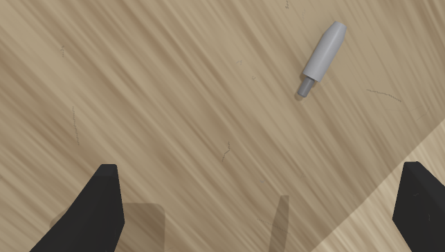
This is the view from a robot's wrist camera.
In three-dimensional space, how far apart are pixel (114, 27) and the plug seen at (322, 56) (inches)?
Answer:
4.1
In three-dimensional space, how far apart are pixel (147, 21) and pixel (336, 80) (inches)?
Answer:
4.2
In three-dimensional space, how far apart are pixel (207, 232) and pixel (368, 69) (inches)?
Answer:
5.2
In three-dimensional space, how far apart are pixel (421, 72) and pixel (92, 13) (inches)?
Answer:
7.3
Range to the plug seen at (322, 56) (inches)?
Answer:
8.0
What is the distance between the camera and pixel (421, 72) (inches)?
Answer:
9.0
